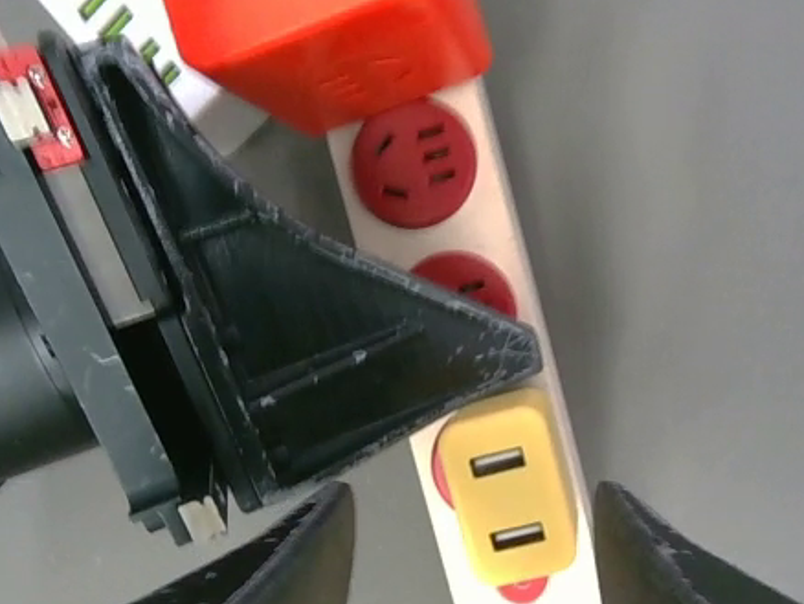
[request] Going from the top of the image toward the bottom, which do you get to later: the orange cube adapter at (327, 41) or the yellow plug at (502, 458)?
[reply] the yellow plug
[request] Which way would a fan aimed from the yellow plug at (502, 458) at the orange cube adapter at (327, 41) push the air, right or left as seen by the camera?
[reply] left
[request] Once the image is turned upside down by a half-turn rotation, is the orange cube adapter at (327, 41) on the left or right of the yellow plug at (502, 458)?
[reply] right
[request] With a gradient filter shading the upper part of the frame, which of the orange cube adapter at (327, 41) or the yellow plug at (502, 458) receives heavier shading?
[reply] the orange cube adapter
